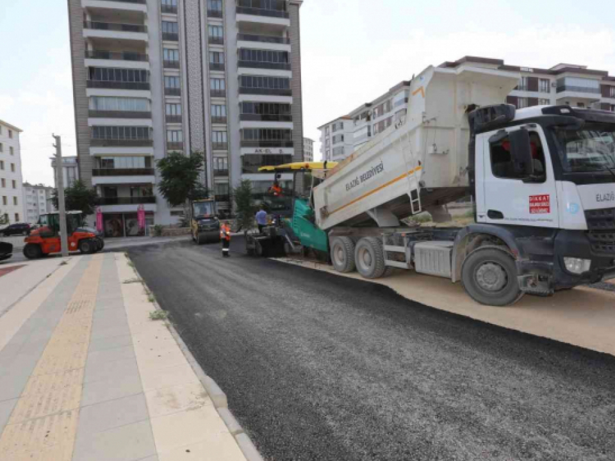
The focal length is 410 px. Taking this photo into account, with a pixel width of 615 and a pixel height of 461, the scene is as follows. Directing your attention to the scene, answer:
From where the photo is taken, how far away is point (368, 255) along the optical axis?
9.66m

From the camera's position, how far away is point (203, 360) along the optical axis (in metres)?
4.91

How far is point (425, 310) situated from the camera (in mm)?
6734

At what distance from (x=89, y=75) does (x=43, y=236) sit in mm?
29548

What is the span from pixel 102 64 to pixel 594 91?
63.9m

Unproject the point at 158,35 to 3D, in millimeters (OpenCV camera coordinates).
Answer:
(-16537, -21623, 45526)

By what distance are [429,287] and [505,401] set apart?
16.3ft

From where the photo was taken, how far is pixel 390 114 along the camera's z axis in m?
66.0

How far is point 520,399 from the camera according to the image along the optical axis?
366cm

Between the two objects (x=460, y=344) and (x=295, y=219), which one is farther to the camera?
(x=295, y=219)

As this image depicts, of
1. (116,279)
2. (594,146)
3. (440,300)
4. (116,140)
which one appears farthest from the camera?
(116,140)

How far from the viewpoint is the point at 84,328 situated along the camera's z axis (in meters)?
6.19

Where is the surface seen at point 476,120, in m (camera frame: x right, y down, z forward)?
(2.79, -1.83, 6.88)

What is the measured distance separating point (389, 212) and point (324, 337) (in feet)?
15.3

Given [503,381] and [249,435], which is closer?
[249,435]

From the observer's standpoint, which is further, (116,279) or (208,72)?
(208,72)

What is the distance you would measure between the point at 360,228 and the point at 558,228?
494 centimetres

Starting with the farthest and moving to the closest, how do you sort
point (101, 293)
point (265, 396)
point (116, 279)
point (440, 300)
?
point (116, 279)
point (101, 293)
point (440, 300)
point (265, 396)

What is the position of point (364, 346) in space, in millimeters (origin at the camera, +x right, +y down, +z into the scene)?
(708, 1443, 5133)

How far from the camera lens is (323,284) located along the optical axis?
363 inches

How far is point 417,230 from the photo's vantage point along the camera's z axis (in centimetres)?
906

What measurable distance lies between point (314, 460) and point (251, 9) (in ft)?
172

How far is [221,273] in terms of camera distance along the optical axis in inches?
459
